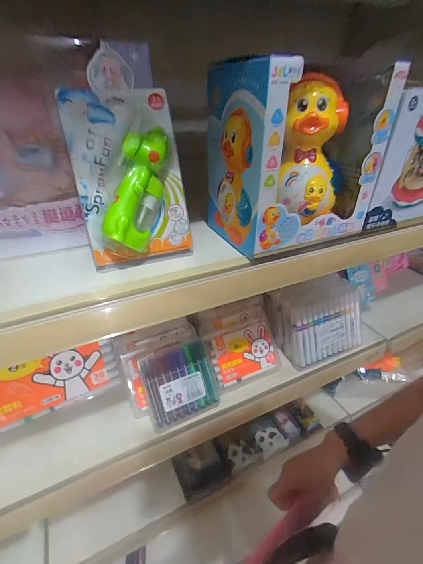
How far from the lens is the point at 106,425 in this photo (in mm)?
595

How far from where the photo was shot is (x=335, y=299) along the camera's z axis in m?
0.70

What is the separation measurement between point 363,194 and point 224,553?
1258mm

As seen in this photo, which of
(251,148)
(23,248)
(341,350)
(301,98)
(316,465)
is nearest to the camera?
(251,148)

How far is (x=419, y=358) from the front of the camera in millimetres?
1139

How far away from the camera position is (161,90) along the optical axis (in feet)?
1.22

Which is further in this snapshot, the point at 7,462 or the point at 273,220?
the point at 7,462

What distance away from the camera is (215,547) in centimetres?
104.1

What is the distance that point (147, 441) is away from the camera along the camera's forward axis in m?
0.56

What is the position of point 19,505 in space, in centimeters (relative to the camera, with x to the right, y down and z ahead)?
(-30.9, 35.8, 47.2)

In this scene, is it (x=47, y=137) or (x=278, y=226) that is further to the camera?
(x=47, y=137)

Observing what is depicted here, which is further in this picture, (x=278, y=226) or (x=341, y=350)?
(x=341, y=350)

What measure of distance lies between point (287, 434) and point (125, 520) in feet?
1.73

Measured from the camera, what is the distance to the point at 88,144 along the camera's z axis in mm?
353

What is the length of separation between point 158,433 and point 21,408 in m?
0.27

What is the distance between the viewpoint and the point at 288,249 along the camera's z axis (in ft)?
1.36

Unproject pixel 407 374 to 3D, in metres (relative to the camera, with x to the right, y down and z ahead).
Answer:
(0.743, 0.352, 1.115)

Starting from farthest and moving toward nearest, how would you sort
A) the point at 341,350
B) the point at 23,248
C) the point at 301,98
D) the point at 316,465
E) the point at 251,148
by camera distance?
the point at 341,350 > the point at 316,465 > the point at 23,248 > the point at 301,98 > the point at 251,148

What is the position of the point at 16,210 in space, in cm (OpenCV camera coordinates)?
(-25.5, -9.3, 38.4)

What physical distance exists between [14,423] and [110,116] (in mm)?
574

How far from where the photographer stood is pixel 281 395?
25.91 inches

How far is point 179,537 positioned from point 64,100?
51.66 inches

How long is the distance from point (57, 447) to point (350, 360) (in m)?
0.68
